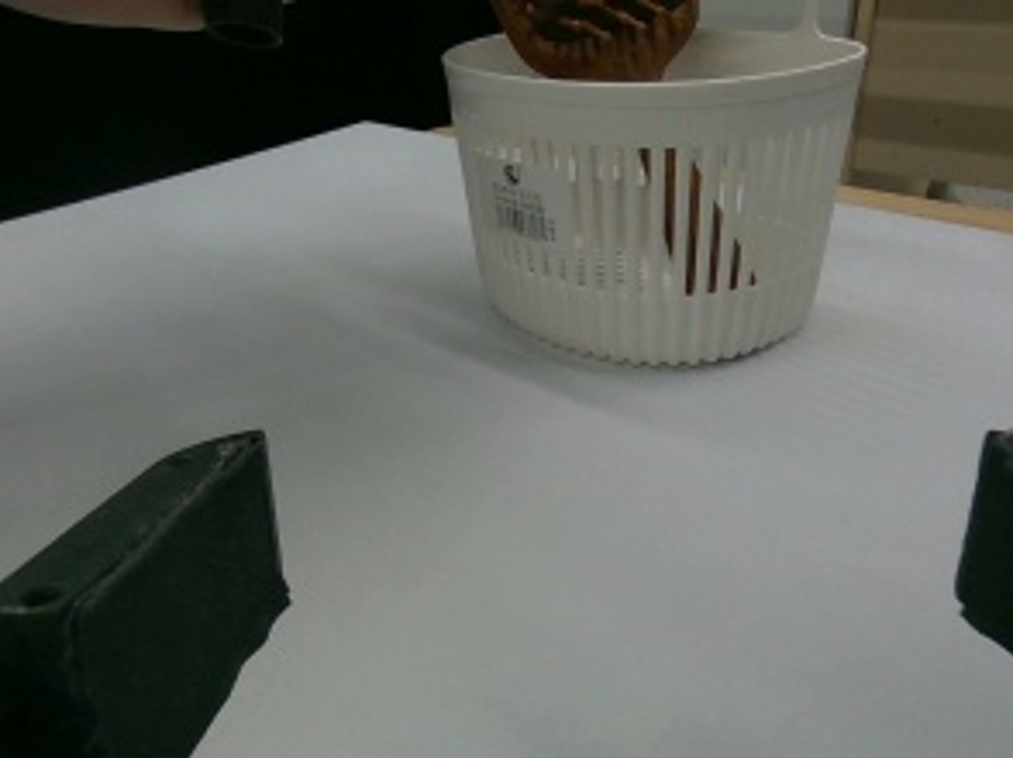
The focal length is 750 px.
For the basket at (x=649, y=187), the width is 10 centimetres.
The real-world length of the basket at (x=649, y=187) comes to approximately 14 centimetres.
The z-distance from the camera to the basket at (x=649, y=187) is 24 centimetres.
